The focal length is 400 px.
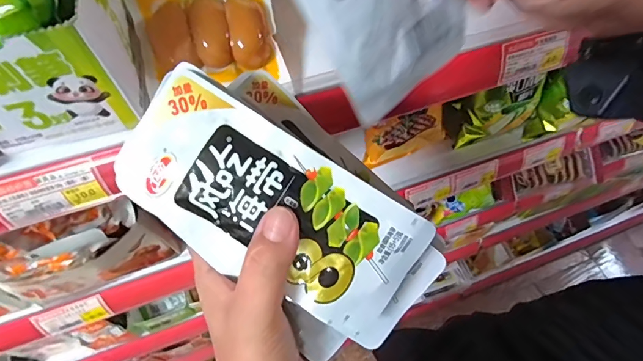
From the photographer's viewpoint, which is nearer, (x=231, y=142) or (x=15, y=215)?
(x=231, y=142)

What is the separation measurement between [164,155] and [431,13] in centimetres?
14.1

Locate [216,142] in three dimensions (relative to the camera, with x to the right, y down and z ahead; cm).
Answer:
(-5.0, -1.9, 19.4)

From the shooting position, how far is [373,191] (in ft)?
0.649

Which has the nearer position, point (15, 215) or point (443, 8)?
point (443, 8)

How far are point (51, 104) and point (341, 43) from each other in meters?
0.209

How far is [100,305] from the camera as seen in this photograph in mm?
506

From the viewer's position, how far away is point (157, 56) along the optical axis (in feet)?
1.024

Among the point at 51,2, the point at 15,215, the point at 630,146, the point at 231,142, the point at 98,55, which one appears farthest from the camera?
the point at 630,146

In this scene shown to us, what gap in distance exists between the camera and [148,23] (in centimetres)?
31.3

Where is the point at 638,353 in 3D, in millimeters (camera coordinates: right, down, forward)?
(151, 82, 186)

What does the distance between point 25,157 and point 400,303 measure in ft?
0.906

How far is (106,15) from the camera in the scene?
0.268 metres

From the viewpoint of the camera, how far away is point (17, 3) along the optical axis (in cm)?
21.3

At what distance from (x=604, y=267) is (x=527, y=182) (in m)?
0.848

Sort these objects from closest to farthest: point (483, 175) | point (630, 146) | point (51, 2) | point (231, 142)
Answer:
point (231, 142)
point (51, 2)
point (483, 175)
point (630, 146)

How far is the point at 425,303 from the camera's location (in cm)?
115.5

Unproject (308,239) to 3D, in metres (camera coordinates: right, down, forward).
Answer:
(-0.006, 0.029, 0.198)

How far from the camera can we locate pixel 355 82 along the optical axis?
0.181 meters

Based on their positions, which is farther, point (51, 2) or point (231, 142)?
point (51, 2)

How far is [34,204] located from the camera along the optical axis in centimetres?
30.4

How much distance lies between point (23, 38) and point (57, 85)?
0.039 m
